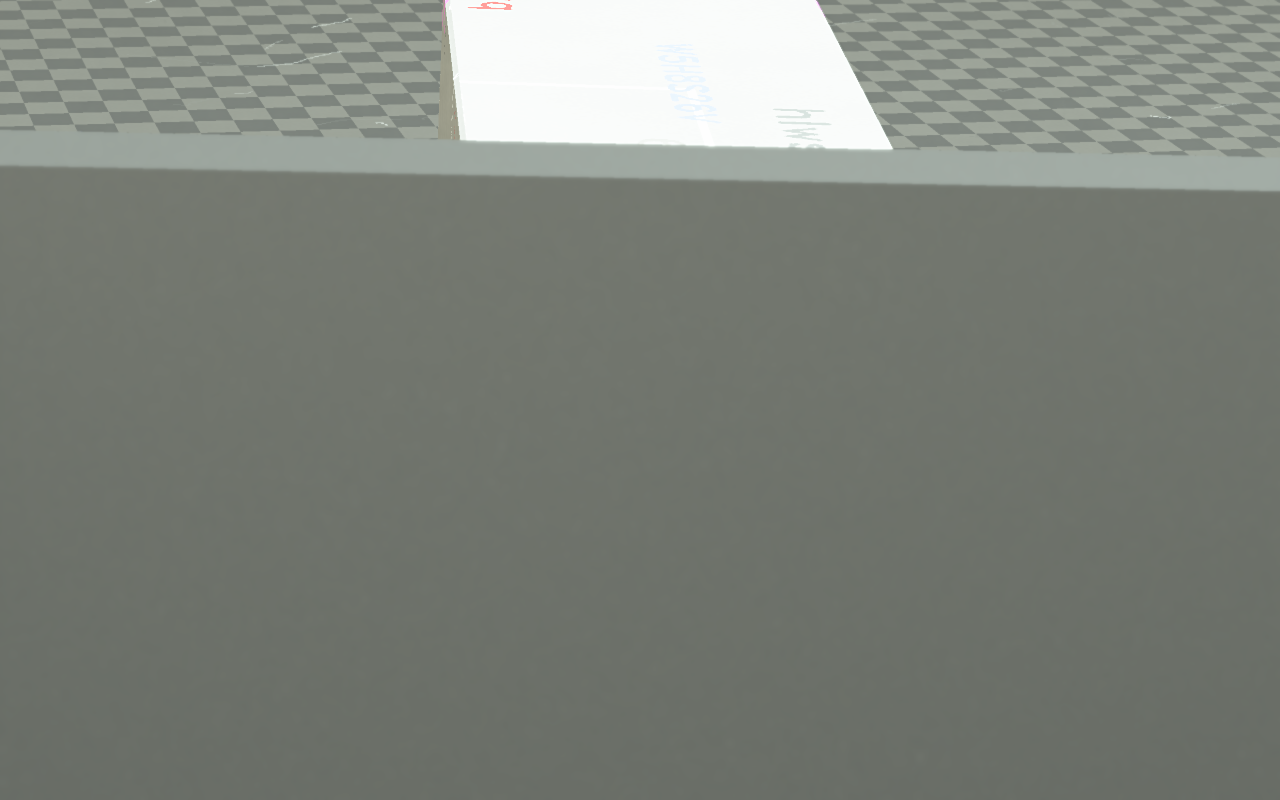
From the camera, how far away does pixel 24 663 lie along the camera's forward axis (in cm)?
32.0

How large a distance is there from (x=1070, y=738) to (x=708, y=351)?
0.057m

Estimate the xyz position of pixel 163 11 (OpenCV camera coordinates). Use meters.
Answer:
(-0.116, -0.095, 0.813)

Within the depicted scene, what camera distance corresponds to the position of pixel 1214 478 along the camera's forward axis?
32.8cm

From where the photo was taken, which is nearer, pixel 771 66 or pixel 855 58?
pixel 771 66

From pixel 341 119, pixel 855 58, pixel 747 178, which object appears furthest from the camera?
pixel 855 58

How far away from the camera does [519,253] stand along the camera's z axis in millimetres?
311

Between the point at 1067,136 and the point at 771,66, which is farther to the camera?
the point at 1067,136

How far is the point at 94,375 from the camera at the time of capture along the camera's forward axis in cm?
31.0

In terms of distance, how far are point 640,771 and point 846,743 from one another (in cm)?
2.1

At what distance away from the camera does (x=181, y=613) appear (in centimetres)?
32.0

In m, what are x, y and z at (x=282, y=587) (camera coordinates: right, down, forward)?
(-0.034, 0.018, 0.320)

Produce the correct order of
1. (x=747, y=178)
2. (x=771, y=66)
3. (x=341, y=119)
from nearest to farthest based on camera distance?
1. (x=747, y=178)
2. (x=771, y=66)
3. (x=341, y=119)

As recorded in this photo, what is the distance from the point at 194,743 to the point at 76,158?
6.0 centimetres

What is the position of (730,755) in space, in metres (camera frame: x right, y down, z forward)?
(0.009, 0.036, 0.333)

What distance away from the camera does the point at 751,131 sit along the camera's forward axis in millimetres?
504

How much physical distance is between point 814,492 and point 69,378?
0.237 ft

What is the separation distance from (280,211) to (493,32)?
0.808ft

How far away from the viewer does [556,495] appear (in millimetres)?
320

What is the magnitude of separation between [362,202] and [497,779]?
62mm

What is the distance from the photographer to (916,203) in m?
0.314

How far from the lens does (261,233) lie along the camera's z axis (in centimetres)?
30.7
